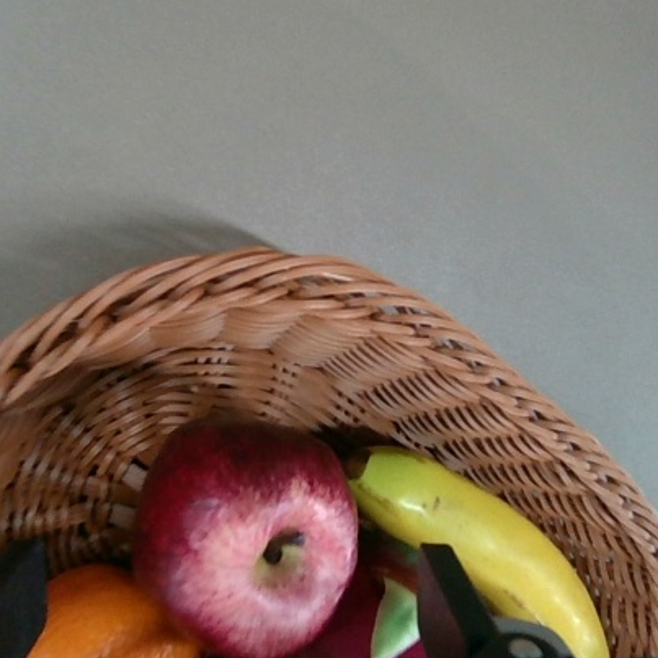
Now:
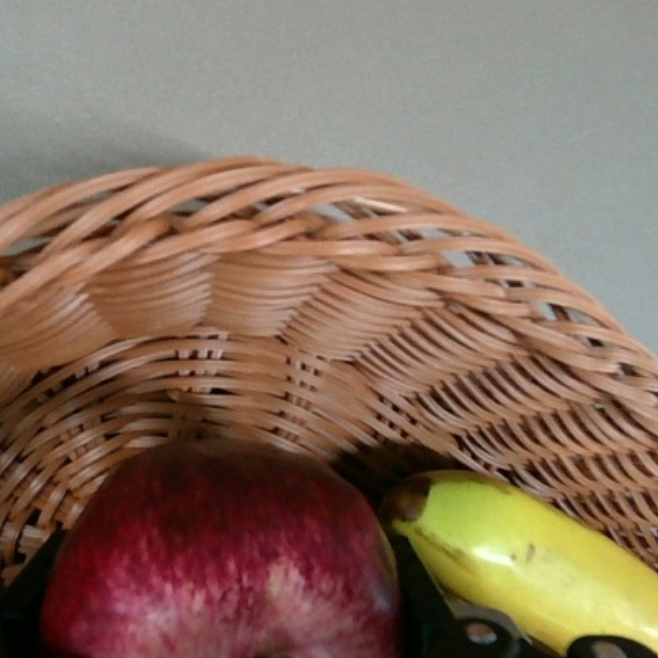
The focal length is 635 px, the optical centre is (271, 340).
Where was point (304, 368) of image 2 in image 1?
[285, 371]
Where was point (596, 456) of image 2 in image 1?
[487, 438]
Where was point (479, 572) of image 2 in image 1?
[400, 514]
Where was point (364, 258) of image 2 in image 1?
[326, 310]
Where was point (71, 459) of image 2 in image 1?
[120, 431]
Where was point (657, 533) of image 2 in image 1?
[535, 495]
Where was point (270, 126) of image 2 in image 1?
[265, 199]
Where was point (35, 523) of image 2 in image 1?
[94, 474]
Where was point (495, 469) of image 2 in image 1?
[423, 447]
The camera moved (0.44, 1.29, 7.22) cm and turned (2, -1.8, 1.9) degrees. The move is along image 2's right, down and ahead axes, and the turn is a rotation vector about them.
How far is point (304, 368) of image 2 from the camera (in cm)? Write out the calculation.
Same point in image 1: (285, 371)
Lens distortion: small
Corrected for the turn = (285, 371) rotated by (-2, 1.8, -1.9) degrees = (306, 392)
Disparity in y = 392 - 368 = 24 px
Pixels from centre = 392 - 340 = 52 px
Depth = (focal length * move down - pixels from centre * move ahead) / disparity = (635 * 1.29 - 52 * 7.22) / 24 = (819.15 - 375.44) / 24 = 443.71 / 24 = 18.5 cm
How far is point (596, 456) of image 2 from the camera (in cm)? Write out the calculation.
Same point in image 1: (487, 438)
Lens distortion: small
Corrected for the turn = (487, 438) rotated by (-2, 1.8, -1.9) degrees = (514, 454)
Disparity in x = 514 - 596 = -82 px
Pixels from centre = 514 - 271 = 243 px
Depth = (focal length * move right - pixels from centre * move ahead) / disparity = (635 * 0.44 - 243 * 7.22) / (-82) = (279.4 - 1754.46) / (-82) = -1475.06 / (-82) = 18.0 cm
